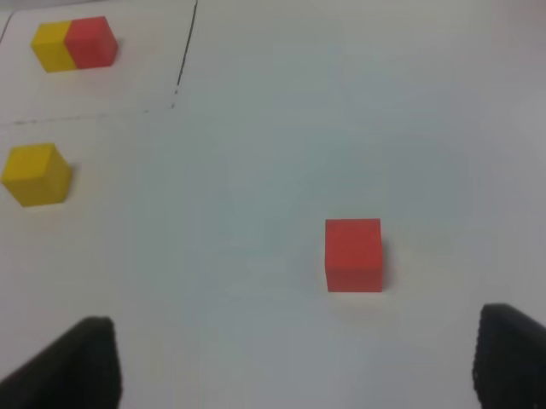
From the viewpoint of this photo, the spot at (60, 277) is 42.7 centimetres away.
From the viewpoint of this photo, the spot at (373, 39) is 57.5 centimetres away.
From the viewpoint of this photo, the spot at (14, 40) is 65.6 centimetres away.
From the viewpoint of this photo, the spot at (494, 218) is 41.6 centimetres away.
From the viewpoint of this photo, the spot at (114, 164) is 50.1 centimetres away.
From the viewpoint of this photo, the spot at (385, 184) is 44.9 centimetres away.
